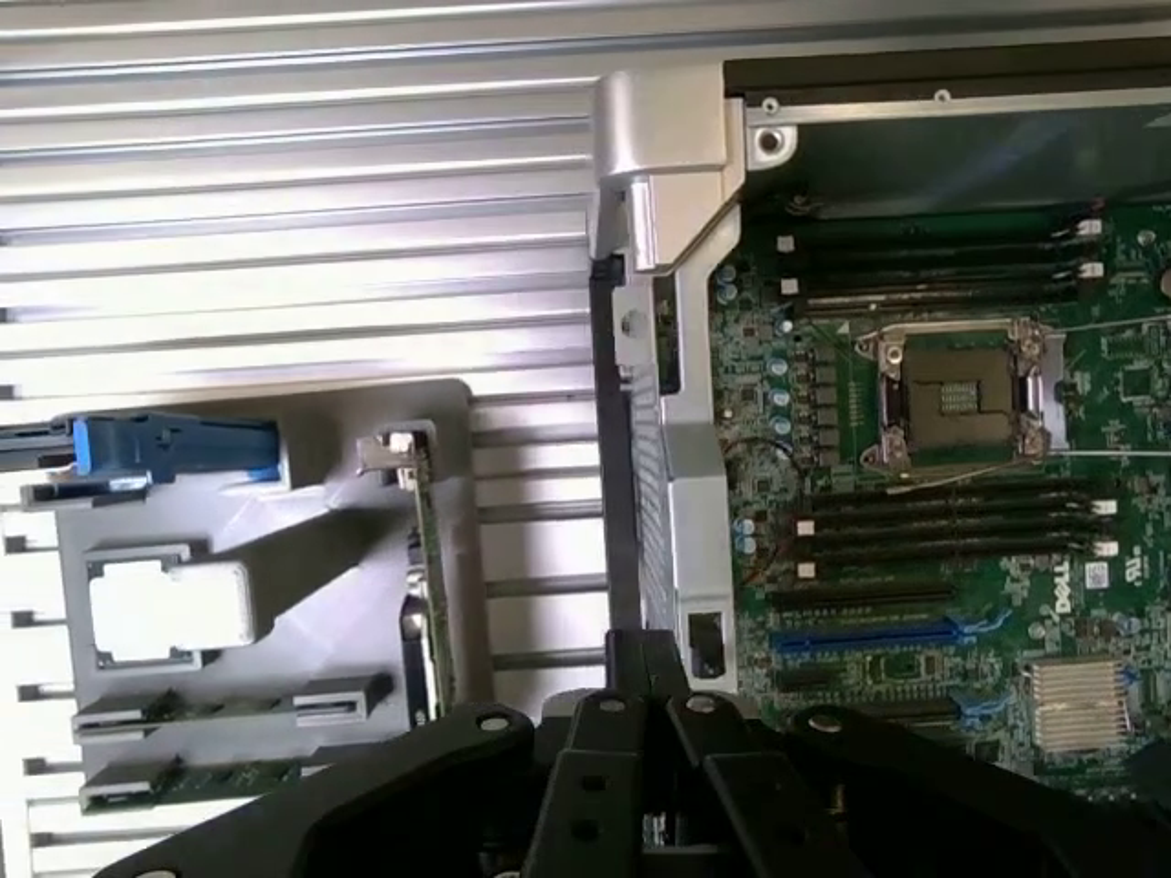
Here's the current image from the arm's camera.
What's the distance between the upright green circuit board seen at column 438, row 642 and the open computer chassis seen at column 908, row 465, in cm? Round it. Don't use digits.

twenty-four centimetres

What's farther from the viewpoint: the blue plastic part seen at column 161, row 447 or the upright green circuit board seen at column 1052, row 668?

the upright green circuit board

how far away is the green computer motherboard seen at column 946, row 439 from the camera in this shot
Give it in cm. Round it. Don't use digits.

thirty-six centimetres

